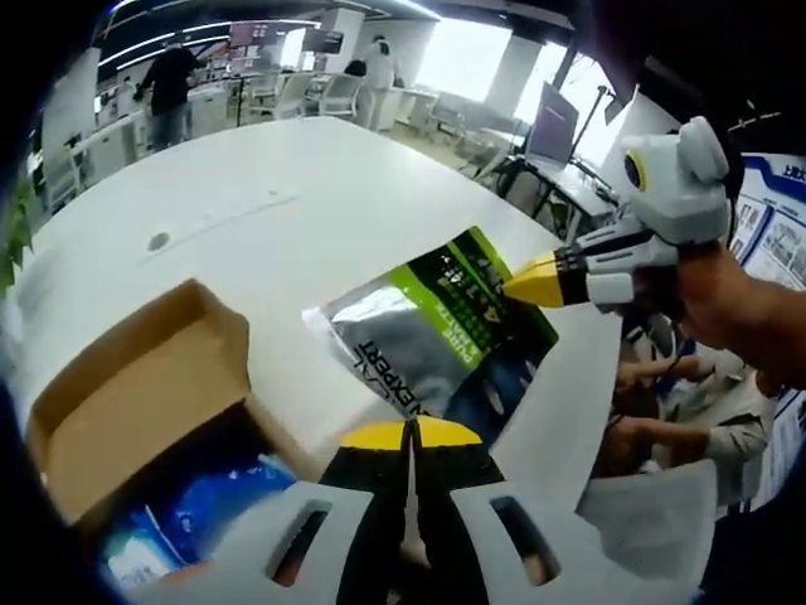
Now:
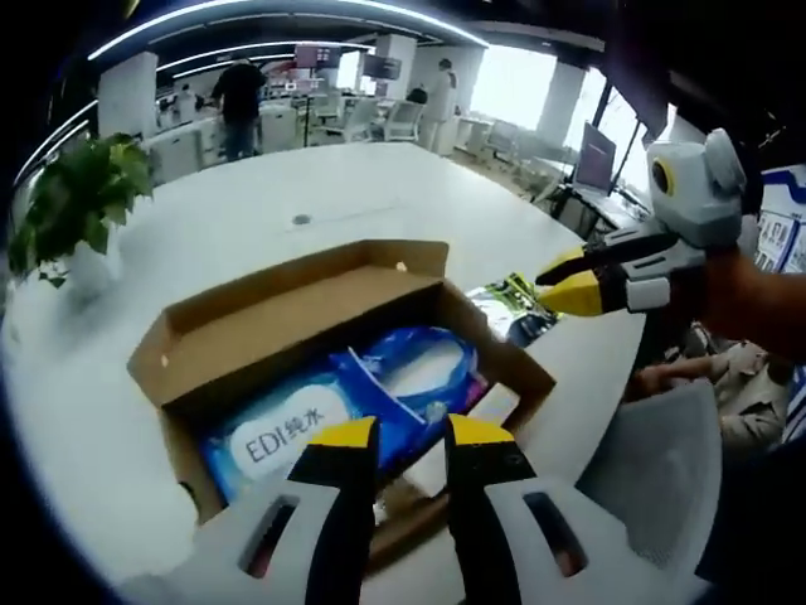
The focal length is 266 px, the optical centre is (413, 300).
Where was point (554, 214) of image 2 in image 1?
[502, 191]
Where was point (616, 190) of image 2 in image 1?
[572, 162]
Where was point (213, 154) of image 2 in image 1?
[143, 147]
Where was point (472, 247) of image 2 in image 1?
[374, 255]
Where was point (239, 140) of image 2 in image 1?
[168, 130]
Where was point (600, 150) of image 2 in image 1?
[559, 116]
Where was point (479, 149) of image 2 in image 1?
[422, 121]
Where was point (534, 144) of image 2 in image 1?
[482, 115]
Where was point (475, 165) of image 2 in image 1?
[416, 139]
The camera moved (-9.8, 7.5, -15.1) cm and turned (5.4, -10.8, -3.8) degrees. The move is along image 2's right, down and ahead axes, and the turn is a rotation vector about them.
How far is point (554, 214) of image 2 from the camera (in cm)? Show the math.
Same point in image 1: (502, 191)
Lens distortion: too large to triangulate
Depth by eye ≈ 95.8 cm
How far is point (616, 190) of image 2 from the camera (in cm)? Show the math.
Same point in image 1: (572, 162)
Lens distortion: too large to triangulate
Depth by eye ≈ 130.7 cm
